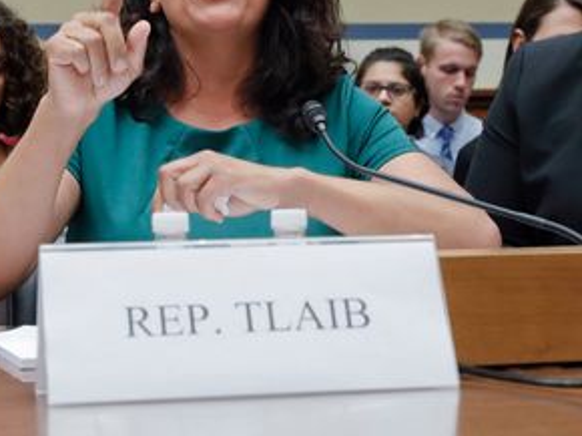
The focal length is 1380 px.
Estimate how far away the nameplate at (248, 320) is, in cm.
104.3
